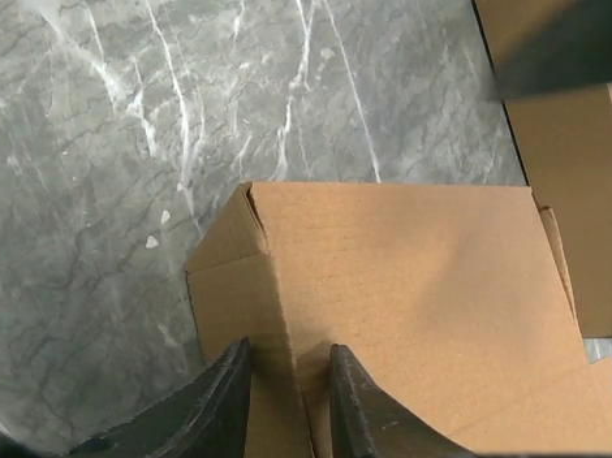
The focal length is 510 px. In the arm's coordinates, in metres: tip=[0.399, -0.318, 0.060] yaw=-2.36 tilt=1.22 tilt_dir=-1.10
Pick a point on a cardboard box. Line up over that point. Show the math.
Cardboard box: pixel (606, 154)
Where the gripper would land: (290, 355)
Error right in the image ~ 0.237 m
Error up in the image ~ 0.144 m
Image right, in the arm's axes = (cos(yaw), sin(yaw)) = (cos(-2.36), sin(-2.36)) = (-0.710, -0.704)
Image up, in the arm's axes = (-sin(yaw), cos(yaw)) = (0.704, -0.710)
Move = error right * image right + error up * image up = 0.237 * (-0.710, -0.704) + 0.144 * (0.704, -0.710) = (-0.067, -0.269) m
New position = tip + move = (0.399, -0.318) + (-0.067, -0.269) = (0.332, -0.587) m
Distance to move = sqrt((-0.067)**2 + (-0.269)**2) = 0.277 m
Lined up before the move (within 0.02 m)? 0.277 >= 0.02, so no
